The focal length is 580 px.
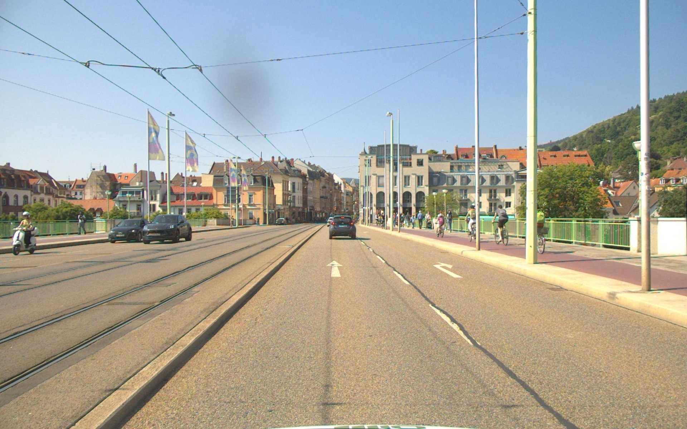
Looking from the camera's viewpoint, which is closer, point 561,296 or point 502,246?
point 561,296

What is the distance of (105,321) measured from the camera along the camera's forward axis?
7819 millimetres

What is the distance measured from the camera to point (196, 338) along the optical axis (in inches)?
263

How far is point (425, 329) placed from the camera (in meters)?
7.80

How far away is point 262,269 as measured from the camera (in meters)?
14.9

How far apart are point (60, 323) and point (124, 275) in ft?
19.9

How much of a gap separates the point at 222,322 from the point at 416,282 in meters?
6.15

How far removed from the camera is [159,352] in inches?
237

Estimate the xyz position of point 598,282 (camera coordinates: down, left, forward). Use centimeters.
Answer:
(134, -489, 1135)

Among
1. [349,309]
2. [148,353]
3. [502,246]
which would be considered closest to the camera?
[148,353]

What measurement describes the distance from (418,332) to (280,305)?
292cm

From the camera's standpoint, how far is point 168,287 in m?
11.5

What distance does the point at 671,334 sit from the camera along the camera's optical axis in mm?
7571

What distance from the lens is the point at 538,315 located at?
8888 millimetres

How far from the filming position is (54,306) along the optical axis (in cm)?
911

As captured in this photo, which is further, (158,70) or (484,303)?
(158,70)

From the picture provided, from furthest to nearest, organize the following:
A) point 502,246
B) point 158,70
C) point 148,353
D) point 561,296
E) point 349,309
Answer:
point 502,246 > point 158,70 > point 561,296 > point 349,309 > point 148,353

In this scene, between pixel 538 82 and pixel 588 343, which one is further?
pixel 538 82

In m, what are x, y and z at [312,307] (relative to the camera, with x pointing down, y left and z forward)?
(1.51, 0.61, 9.49)

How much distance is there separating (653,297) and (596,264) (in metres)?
5.85

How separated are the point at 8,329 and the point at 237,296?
11.8ft

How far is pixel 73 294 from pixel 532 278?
10206 millimetres

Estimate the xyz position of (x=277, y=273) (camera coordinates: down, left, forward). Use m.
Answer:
(1.53, 1.84, 14.78)
